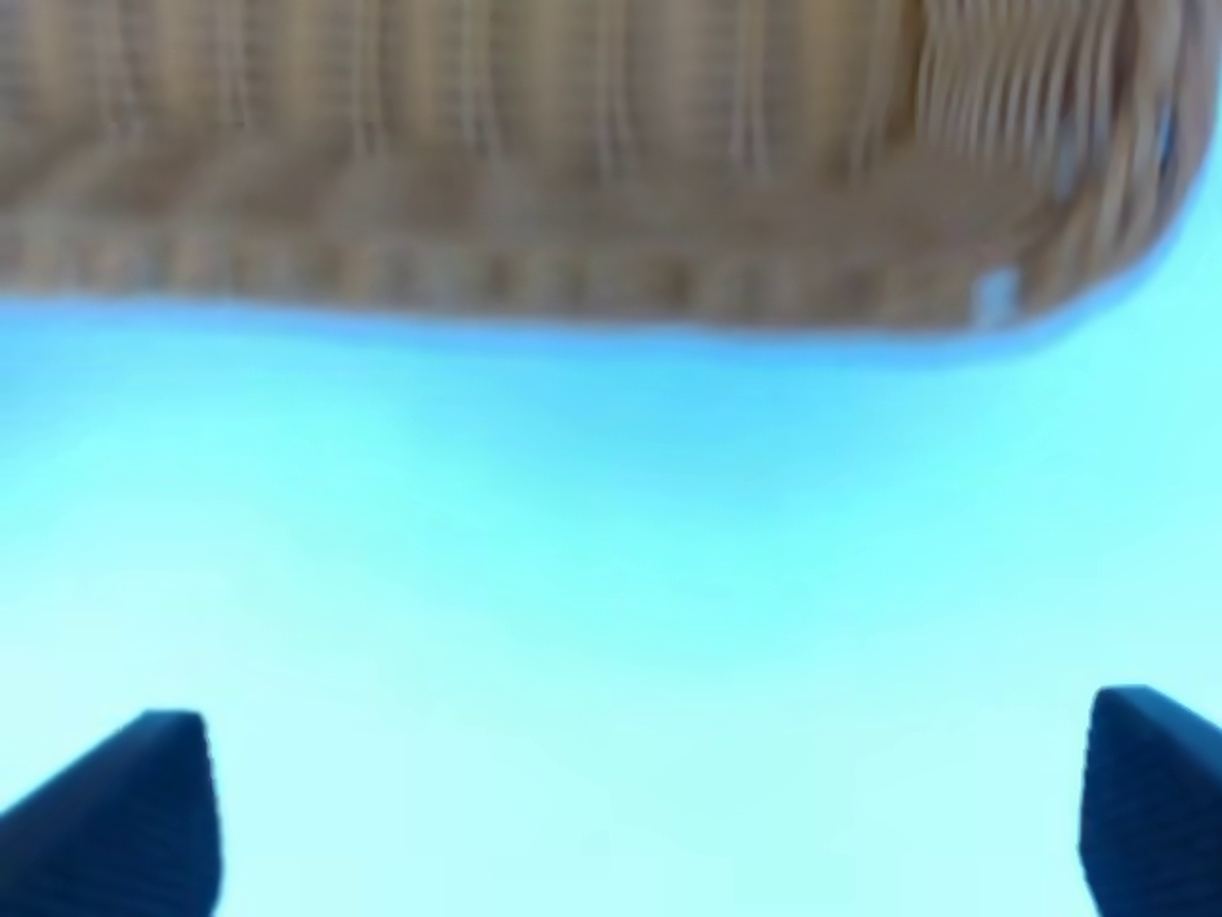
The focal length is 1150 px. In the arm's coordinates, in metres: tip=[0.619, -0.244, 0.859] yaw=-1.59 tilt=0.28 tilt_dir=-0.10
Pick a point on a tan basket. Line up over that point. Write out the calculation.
Tan basket: pixel (783, 163)
Where the gripper would land: (615, 540)
Offset right in the image ≈ 0.034 m
Offset up in the image ≈ 0.079 m
Image right, in the arm's axes = (cos(yaw), sin(yaw)) = (cos(-1.59), sin(-1.59)) = (-0.019, -1.000)
Image up, in the arm's axes = (-sin(yaw), cos(yaw)) = (1.000, -0.019)
Move = offset right · image right + offset up · image up = 0.034 · (-0.019, -1.000) + 0.079 · (1.000, -0.019) = (0.078, -0.036) m
Target = tip + move = (0.619, -0.244) + (0.078, -0.036) = (0.697, -0.280) m
Distance to move = √(0.078² + (-0.036)²) = 0.086 m
Lined up already (within 0.02 m)? 0.086 ≥ 0.02, so no
